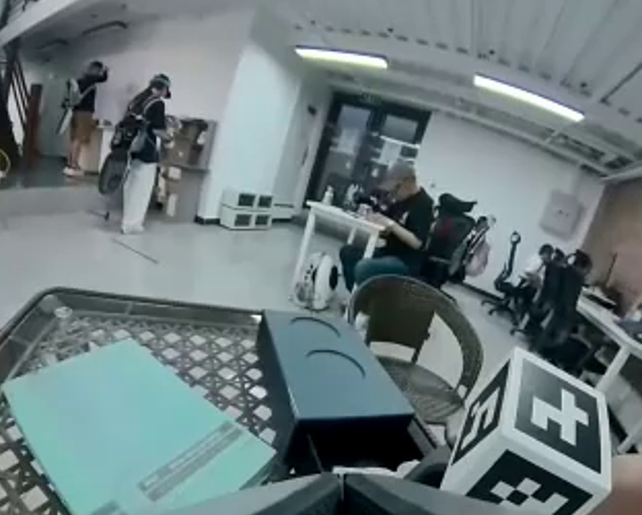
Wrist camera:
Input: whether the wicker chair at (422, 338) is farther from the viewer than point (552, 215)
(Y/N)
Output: N.
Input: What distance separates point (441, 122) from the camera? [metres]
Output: 4.65 metres.
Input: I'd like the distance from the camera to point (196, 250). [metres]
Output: 2.99 metres.
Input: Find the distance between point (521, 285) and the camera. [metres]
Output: 3.74 metres.
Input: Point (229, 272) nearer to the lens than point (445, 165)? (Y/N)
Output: Y.
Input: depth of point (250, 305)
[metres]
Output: 2.16 metres.
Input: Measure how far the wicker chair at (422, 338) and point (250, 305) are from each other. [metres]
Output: 1.34 metres.
